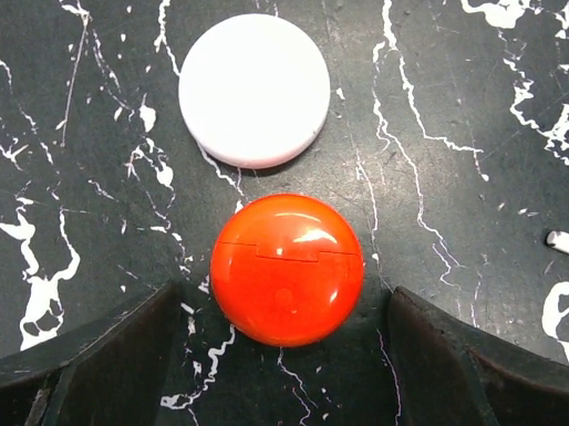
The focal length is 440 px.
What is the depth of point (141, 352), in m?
0.115
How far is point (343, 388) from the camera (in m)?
0.153
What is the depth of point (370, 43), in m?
0.154
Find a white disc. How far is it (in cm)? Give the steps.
Location: (254, 82)
Edge pixels: (254, 14), (254, 167)
Size in the image = 167 - 14 = 153 px
True size ≈ 5.0 cm
Depth = focal length × true size / size in the image = 440 × 5.0 / 153 = 14.4 cm
